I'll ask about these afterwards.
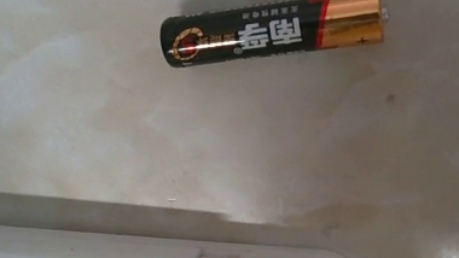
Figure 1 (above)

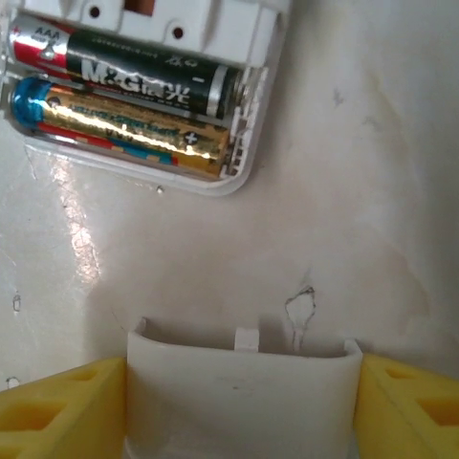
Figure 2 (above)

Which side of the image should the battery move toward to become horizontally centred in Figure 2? right
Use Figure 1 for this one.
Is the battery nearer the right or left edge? right
